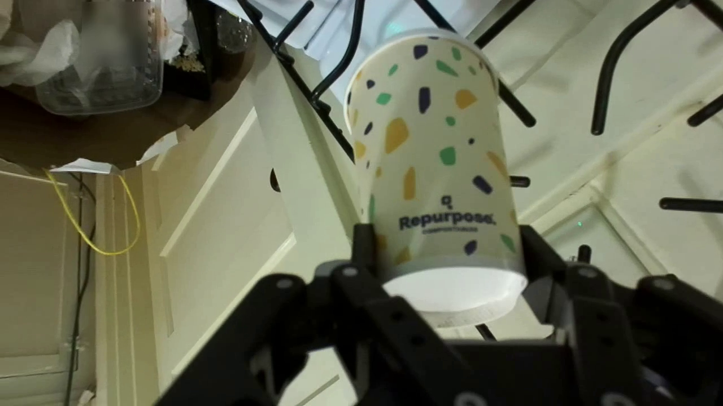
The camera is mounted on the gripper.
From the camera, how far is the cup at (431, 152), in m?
0.155 meters
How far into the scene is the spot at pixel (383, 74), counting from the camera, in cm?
17.9 centimeters
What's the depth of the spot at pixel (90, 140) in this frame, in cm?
55.8 centimeters
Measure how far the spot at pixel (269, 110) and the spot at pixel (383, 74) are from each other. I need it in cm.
53.5 centimeters
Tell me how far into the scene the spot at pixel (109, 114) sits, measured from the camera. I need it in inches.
23.9 inches
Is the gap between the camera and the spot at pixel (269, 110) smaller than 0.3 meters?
nope
